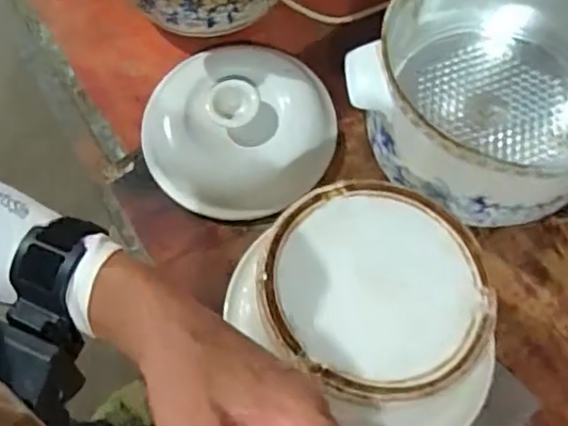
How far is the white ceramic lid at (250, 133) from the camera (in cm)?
69.4
